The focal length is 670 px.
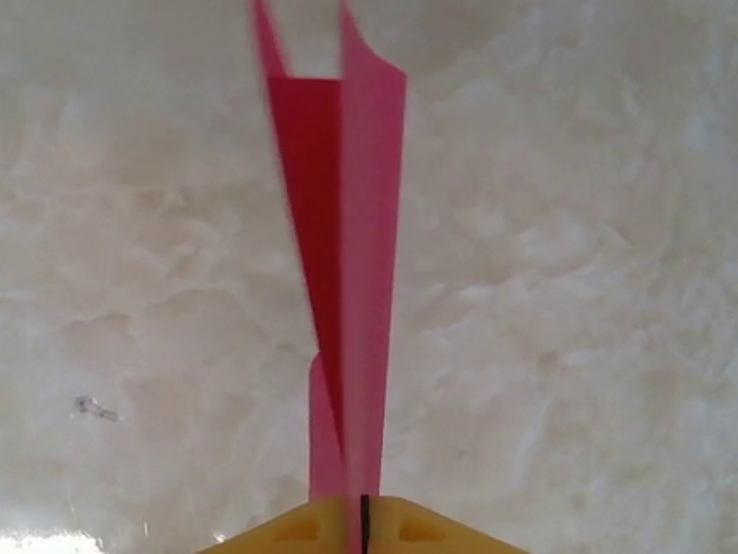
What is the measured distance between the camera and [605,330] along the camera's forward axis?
0.320m

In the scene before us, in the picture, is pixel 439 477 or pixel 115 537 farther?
pixel 439 477

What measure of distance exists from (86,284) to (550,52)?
0.668 feet

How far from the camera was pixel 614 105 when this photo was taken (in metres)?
0.302

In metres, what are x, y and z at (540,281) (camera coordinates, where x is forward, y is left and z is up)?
(0.294, -0.075, -0.002)

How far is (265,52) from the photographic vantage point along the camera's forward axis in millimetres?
221

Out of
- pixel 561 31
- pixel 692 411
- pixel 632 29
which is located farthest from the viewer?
pixel 692 411

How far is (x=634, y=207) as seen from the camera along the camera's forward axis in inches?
12.52

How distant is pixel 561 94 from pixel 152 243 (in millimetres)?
180

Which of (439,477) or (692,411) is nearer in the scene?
(439,477)

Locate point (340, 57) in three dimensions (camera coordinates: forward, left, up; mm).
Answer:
(236, 10, 77)

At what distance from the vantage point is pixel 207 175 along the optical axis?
217 mm

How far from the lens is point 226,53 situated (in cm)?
21.5

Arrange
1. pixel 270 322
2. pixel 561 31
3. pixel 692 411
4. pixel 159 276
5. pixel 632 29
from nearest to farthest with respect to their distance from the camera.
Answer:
pixel 159 276 < pixel 270 322 < pixel 561 31 < pixel 632 29 < pixel 692 411

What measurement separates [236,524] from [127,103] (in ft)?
0.486

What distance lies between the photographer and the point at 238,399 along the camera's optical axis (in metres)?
0.233

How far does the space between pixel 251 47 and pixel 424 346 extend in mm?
129

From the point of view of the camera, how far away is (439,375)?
0.274 metres

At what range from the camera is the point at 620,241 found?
316mm

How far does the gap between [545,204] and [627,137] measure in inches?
2.25

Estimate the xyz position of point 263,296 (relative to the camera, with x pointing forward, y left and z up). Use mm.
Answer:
(232, 36, -7)

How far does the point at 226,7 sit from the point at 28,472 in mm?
157

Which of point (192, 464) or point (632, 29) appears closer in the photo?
point (192, 464)
